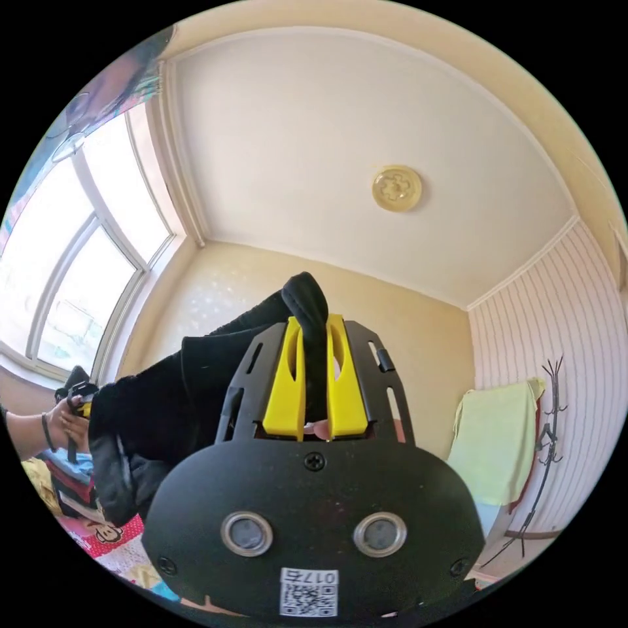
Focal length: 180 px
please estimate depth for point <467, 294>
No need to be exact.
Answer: About 166 cm
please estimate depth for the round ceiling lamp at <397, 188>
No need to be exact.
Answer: About 111 cm
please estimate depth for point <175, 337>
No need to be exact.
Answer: About 150 cm
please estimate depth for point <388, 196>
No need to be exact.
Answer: About 119 cm
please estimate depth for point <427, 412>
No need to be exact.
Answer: About 135 cm
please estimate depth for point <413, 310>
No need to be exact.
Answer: About 177 cm
